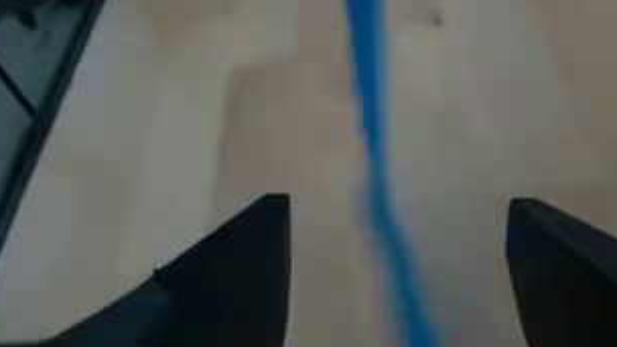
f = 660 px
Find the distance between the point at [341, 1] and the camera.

16 inches

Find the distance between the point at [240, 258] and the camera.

3 inches

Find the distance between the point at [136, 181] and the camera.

14 inches

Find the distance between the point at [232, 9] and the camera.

17 inches

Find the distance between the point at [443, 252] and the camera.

10 inches

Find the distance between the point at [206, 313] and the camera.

3 inches

